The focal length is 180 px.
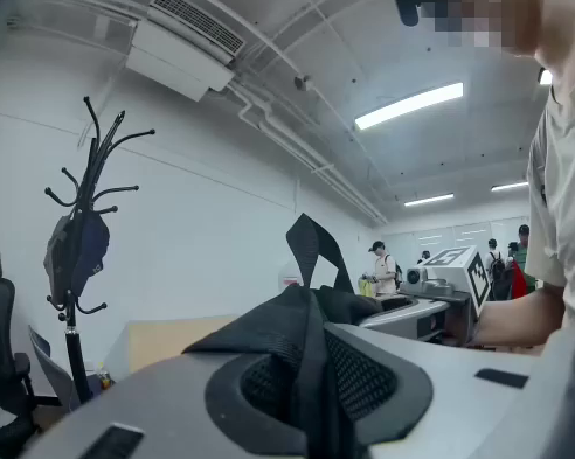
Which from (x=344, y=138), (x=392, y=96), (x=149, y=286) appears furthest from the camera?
(x=344, y=138)

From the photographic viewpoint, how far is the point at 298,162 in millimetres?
2931

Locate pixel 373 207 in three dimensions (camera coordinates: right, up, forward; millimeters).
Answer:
(2107, 560, 4009)

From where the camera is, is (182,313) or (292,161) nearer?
(182,313)

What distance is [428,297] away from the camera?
0.574ft

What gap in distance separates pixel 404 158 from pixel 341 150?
58.05 inches

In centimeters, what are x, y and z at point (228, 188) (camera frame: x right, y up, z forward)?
(-67.1, 46.1, 194.8)

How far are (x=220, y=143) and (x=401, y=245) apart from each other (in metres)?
5.23

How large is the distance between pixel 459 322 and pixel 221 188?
2.06 m

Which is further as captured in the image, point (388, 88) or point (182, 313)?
point (388, 88)

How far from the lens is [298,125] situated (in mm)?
2441

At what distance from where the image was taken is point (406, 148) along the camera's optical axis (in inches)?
117.63

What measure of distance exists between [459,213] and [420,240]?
1409 millimetres

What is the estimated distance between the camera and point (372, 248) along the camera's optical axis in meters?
3.22

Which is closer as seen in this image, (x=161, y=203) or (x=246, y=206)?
(x=161, y=203)

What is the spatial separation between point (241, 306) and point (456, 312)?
6.793 ft

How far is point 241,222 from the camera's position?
2.04 m

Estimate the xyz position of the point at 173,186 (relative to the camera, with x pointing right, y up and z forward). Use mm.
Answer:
(-1076, 405, 1517)

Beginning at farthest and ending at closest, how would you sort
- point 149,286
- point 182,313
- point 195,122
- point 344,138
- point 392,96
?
point 344,138
point 392,96
point 195,122
point 182,313
point 149,286

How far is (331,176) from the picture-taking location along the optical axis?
2.84 m

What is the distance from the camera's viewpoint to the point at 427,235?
4.15m

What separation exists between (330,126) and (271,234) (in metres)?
2.18

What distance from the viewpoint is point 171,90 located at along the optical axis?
56.58 inches
